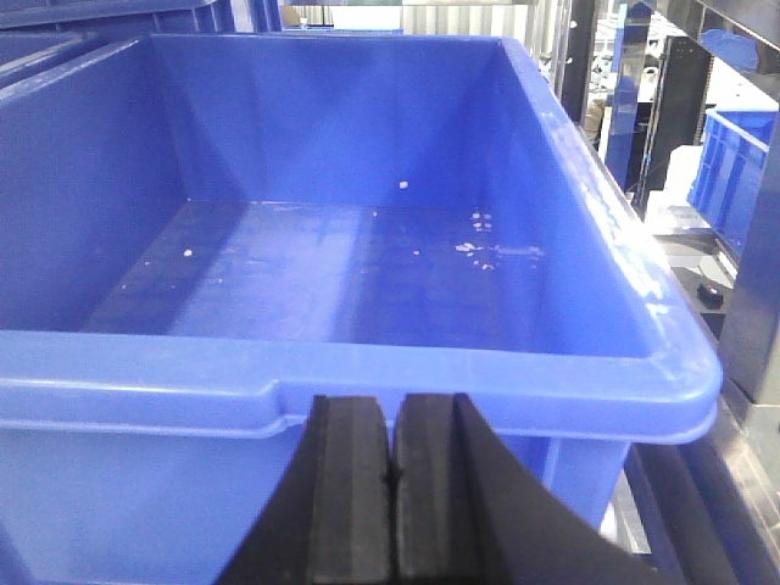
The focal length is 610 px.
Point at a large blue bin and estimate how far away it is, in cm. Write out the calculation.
Location: (724, 191)
Edge pixels: (714, 228), (742, 111)
Span in pixels = sqrt((742 - 714)^2 + (228 - 111)^2) = 120 px
Physical span ≈ 18.6 cm
Depth = focal length * physical span / span in pixels = 610 * 18.6 / 120 = 94.5 cm
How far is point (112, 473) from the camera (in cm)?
19.3
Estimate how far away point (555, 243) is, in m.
0.294
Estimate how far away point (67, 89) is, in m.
0.432
